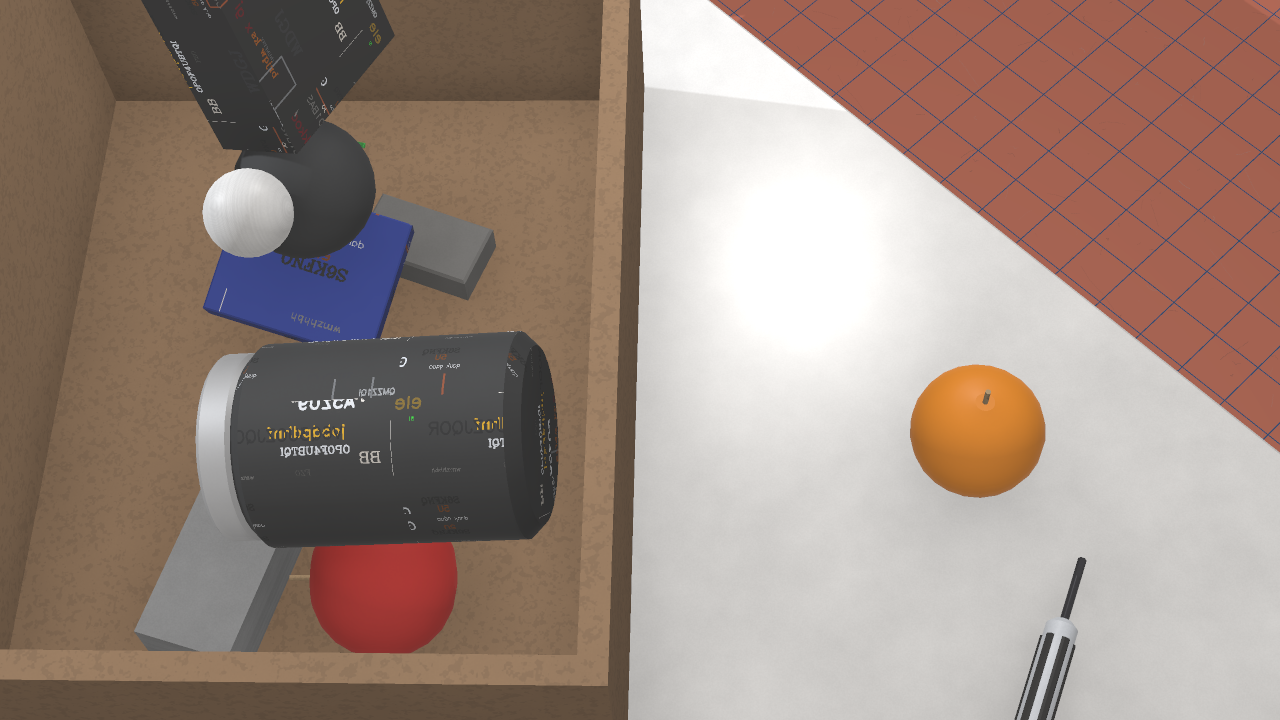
Guess how far the ball at (248, 212) is from the lens.
820 mm.
the jar at (380, 441) or the spot at pixel (418, 294) nearer to camera
The nearer one is the jar at (380, 441).
At what distance from the camera does the block at (441, 247) appear?
951 mm from the camera.
